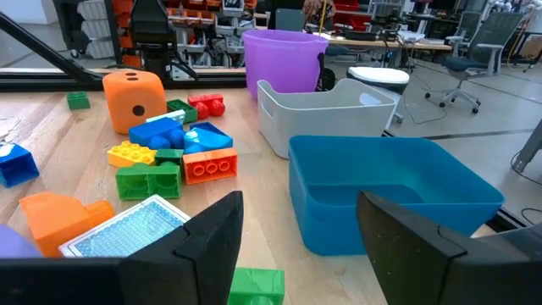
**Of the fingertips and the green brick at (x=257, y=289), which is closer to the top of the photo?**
The fingertips.

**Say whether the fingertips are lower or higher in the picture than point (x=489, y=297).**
Higher.

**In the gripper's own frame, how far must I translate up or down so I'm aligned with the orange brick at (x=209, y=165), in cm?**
Down: 7.3 centimeters.

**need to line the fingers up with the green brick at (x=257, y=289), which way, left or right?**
Left.

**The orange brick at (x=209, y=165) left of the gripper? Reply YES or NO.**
YES.

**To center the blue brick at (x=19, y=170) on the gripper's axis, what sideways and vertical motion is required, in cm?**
Left: 29.6 centimeters / down: 7.0 centimeters.

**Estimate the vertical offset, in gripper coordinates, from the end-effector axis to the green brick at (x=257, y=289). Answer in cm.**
Down: 9.8 centimeters.

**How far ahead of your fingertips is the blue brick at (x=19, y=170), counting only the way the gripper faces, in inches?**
7.3 inches.

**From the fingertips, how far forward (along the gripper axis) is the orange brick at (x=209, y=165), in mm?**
208 millimeters.

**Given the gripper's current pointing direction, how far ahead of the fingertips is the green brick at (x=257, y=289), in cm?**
4.8 centimeters.

